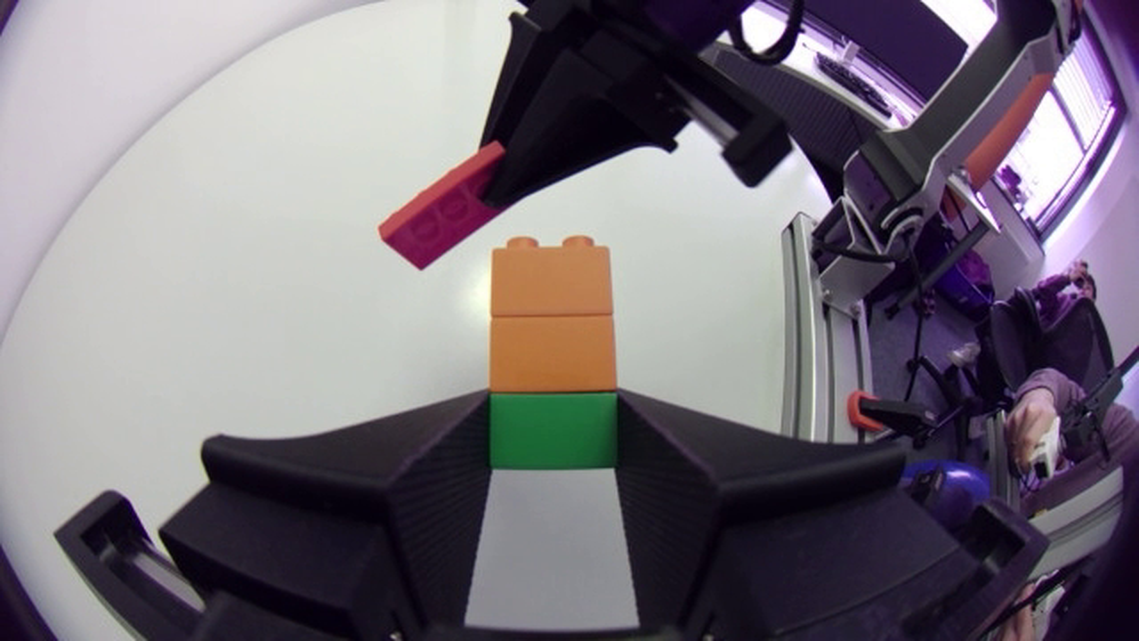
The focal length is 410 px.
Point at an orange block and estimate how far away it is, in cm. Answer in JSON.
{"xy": [552, 349], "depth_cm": 10.2}
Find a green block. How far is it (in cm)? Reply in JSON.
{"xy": [552, 428], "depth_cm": 9.7}
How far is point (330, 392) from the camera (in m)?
0.229
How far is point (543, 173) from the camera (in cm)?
15.0
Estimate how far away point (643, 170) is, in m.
0.402
